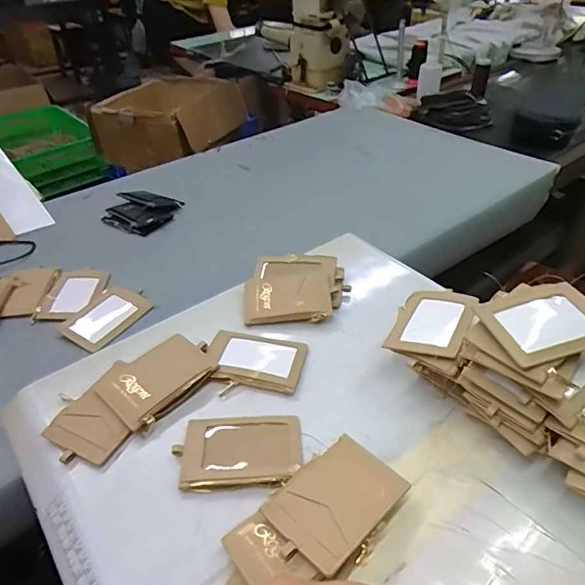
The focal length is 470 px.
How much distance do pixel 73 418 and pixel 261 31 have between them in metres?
1.64

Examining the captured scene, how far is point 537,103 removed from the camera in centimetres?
194.3

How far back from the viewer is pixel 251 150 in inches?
43.98

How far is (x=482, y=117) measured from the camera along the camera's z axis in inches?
48.15

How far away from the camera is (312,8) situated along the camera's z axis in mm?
1399

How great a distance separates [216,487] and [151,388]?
131mm

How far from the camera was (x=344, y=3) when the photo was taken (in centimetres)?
140.9

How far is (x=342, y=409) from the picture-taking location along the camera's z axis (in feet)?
1.59

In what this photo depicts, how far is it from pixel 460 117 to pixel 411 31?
1.634 ft

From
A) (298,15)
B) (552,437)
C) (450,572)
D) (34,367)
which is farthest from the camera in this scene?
(298,15)

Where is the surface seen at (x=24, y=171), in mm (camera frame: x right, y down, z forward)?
(-1120, -507, 1960)

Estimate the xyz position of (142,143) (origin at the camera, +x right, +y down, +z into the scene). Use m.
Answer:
(-0.540, -0.535, 1.687)

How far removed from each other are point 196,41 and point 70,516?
2168mm

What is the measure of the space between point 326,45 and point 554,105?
1.17m

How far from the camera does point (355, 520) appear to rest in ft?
1.21

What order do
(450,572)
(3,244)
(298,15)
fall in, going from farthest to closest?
(298,15) → (3,244) → (450,572)

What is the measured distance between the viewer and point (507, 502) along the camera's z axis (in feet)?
1.34

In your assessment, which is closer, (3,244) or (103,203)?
(3,244)

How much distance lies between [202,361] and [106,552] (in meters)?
0.20

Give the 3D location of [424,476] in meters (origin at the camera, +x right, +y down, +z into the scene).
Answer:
(0.120, 0.167, 0.426)

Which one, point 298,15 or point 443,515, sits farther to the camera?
point 298,15

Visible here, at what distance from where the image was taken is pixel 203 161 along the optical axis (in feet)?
3.52

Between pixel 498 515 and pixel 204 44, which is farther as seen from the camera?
pixel 204 44
